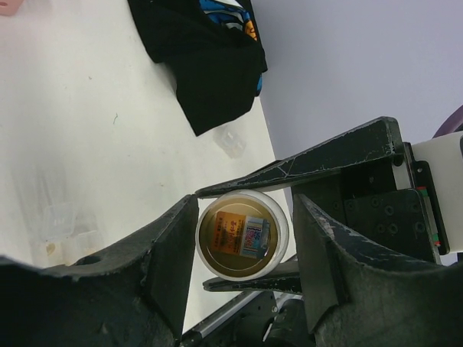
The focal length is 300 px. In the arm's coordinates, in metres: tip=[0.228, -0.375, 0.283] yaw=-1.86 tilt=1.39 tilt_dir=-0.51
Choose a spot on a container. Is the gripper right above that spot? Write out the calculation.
Container: at (242, 231)
Spot straight below the gripper: (244, 201)
Gap right in the image ≈ -0.005 m
Gap up in the image ≈ -0.016 m
Image right, in the arm's axes = (cos(yaw), sin(yaw)) = (cos(-1.86), sin(-1.86)) = (-0.285, -0.958)
Image up, in the arm's axes = (-sin(yaw), cos(yaw)) = (0.958, -0.285)
Move = gap right · image right + gap up · image up = -0.005 · (-0.285, -0.958) + (-0.016) · (0.958, -0.285) = (-0.014, 0.009) m
New position = tip + move = (0.228, -0.375) + (-0.014, 0.009) = (0.214, -0.366) m
Length of the move = √((-0.014)² + 0.009²) = 0.017 m
Lined up (within 0.02 m)? 0.017 < 0.02, so yes
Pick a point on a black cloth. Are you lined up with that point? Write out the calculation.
Black cloth: at (216, 63)
Spot straight below the gripper: (244, 201)
Gap right in the image ≈ 0.155 m, ignoring height (the point only appears left of the landing spot because of the viewpoint)
Gap up in the image ≈ 0.303 m
Image right, in the arm's axes = (cos(yaw), sin(yaw)) = (cos(-1.86), sin(-1.86)) = (-0.285, -0.958)
Image up, in the arm's axes = (-sin(yaw), cos(yaw)) = (0.958, -0.285)
Move = gap right · image right + gap up · image up = 0.155 · (-0.285, -0.958) + 0.303 · (0.958, -0.285) = (0.246, -0.235) m
New position = tip + move = (0.228, -0.375) + (0.246, -0.235) = (0.474, -0.610) m
Length of the move = √(0.246² + (-0.235)²) = 0.340 m
Lined up (within 0.02 m)? 0.340 ≥ 0.02, so no
